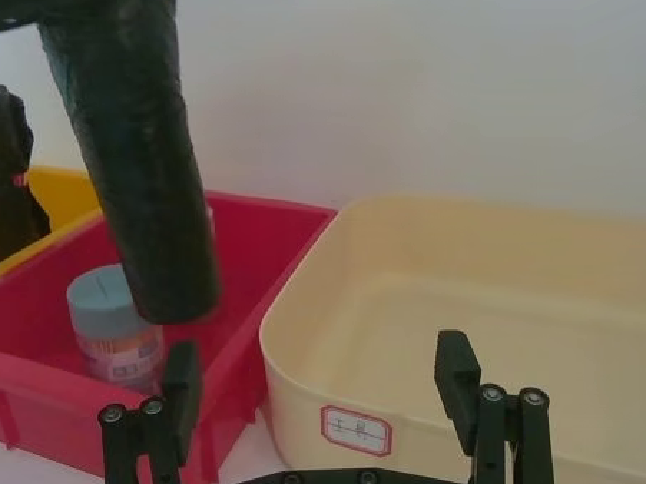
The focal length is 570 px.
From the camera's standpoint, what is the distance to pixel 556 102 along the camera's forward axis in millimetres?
431

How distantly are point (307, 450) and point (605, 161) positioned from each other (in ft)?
1.06

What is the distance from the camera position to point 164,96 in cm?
20.3

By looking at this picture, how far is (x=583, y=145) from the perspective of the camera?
0.44m

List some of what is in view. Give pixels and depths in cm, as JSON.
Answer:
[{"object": "cream tub", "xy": [513, 307], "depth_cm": 45.0}, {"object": "garbage bag", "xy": [138, 148], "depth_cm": 20.5}]

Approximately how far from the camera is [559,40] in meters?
0.41

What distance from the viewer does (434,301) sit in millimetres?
457

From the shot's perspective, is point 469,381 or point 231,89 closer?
point 469,381

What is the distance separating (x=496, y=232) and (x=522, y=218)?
0.02m

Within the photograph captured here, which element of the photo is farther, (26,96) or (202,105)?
(26,96)

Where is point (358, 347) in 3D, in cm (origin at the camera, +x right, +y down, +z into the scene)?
(2.5, 7.5, 40.5)

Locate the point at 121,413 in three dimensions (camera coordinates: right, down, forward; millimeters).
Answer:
(-53, 45, 145)

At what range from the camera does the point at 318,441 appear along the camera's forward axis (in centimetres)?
26.3

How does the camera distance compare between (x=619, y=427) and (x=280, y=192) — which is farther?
(x=280, y=192)

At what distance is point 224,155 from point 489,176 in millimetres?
244

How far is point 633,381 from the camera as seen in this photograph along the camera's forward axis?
379mm

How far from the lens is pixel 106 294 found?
30.3 centimetres

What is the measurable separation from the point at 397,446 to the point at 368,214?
0.24m
